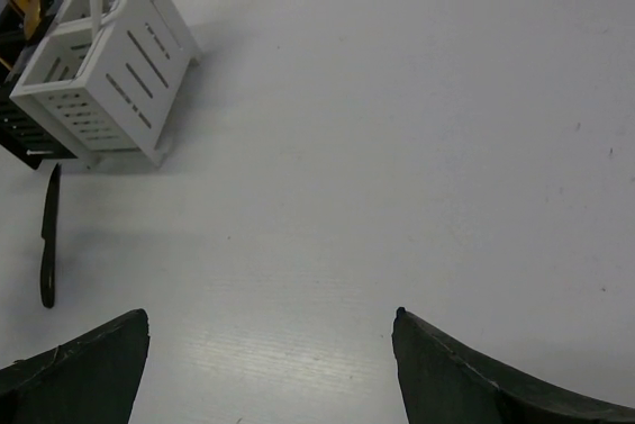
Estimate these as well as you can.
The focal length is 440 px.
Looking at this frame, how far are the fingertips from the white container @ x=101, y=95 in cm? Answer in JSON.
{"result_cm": 38.8}
